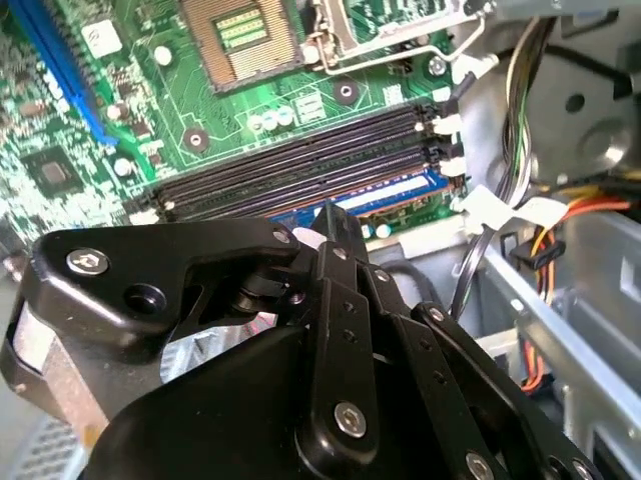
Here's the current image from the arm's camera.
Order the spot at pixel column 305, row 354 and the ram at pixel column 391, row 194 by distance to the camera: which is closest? The spot at pixel column 305, row 354
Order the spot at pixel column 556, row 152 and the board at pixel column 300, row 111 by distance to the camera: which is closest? The board at pixel column 300, row 111
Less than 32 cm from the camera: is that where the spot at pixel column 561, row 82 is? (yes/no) Yes
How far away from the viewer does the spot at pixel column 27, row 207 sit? 19.8 cm
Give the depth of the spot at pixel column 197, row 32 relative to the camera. 16.7 cm
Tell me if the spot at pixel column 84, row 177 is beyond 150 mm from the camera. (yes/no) Yes
